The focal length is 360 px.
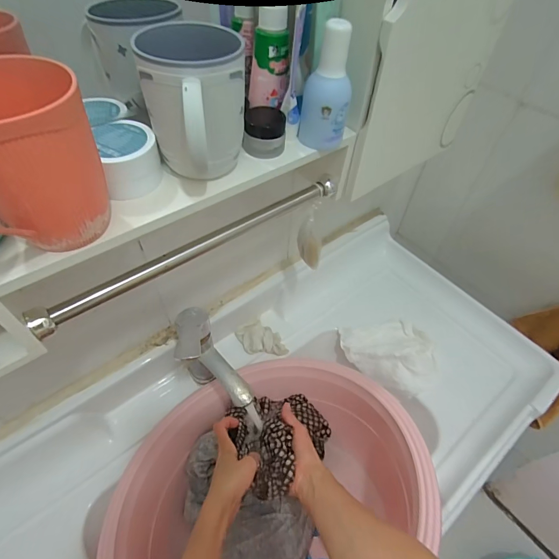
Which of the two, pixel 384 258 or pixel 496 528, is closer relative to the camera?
pixel 384 258

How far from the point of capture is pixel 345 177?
1.518 feet

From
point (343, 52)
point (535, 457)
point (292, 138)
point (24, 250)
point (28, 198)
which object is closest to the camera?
point (28, 198)

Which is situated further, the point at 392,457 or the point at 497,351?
the point at 497,351

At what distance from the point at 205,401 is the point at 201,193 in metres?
0.395

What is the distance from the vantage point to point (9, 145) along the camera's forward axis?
0.209 metres

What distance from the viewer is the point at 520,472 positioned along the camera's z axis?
3.919ft

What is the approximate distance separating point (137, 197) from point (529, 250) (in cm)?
77.6

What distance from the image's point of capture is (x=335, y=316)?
2.464 feet

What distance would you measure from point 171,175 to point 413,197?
710 mm

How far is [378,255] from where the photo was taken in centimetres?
79.6

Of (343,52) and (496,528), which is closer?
(343,52)

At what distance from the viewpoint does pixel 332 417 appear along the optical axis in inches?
23.71

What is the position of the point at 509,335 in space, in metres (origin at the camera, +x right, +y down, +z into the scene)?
(0.435, 0.105, 0.673)

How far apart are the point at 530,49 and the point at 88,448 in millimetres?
943

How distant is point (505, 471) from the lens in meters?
1.190

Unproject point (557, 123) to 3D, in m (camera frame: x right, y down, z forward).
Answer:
(0.462, -0.259, 0.592)

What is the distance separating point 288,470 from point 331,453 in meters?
0.161

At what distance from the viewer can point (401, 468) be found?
0.470 meters

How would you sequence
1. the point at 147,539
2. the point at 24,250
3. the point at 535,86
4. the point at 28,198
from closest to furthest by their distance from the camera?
the point at 28,198 < the point at 24,250 < the point at 147,539 < the point at 535,86

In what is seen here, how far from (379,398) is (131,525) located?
370 mm

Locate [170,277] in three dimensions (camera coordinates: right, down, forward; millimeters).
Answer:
(-161, -4, 527)

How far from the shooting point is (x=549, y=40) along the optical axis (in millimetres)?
557
